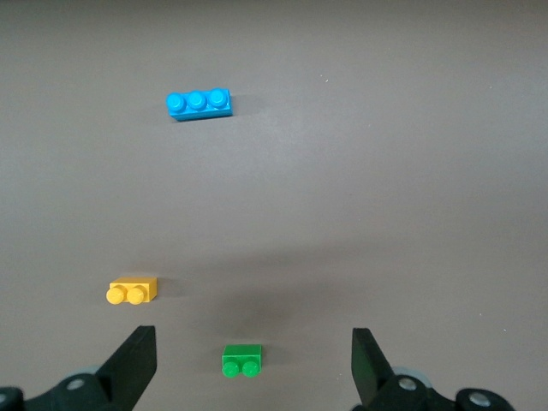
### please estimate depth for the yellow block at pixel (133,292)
51.0 centimeters

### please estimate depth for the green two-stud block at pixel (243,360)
53.1 centimeters

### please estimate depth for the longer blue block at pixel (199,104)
49.2 centimeters

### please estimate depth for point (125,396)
12.0 centimeters

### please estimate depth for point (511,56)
54.9 centimeters

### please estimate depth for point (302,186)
55.5 centimeters

